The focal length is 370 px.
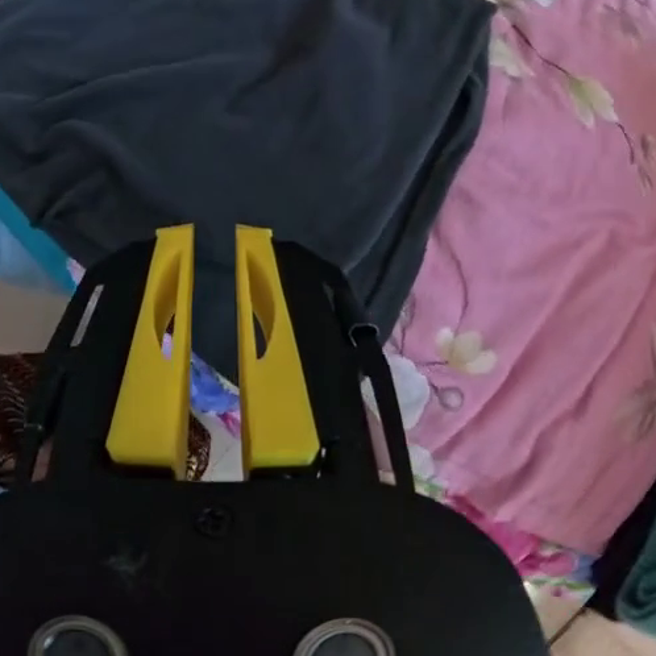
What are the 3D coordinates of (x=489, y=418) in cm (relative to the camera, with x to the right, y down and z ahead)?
(10.0, 5.8, 22.5)

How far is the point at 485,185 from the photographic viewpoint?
21.1cm

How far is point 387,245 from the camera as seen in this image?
0.674ft

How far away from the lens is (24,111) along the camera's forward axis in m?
0.173

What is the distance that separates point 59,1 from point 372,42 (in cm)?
25.5

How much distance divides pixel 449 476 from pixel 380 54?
26.7 cm

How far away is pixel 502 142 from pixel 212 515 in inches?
9.73

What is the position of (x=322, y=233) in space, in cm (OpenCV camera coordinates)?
(-0.2, -5.2, 20.2)

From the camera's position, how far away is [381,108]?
0.637ft

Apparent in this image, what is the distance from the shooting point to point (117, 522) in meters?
0.046

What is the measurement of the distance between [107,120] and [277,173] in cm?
12.5

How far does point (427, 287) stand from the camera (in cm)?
21.0

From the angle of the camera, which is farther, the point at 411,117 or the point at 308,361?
the point at 411,117

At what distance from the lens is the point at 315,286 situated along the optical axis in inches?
3.79

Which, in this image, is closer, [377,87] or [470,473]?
[377,87]

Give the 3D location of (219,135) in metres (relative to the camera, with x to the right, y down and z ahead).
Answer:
(-0.062, -0.115, 0.192)

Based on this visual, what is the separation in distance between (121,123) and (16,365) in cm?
36.7

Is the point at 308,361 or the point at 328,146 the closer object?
the point at 308,361

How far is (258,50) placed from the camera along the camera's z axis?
189 mm

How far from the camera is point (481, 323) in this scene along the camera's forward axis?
8.43 inches

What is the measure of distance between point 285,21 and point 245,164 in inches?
4.29
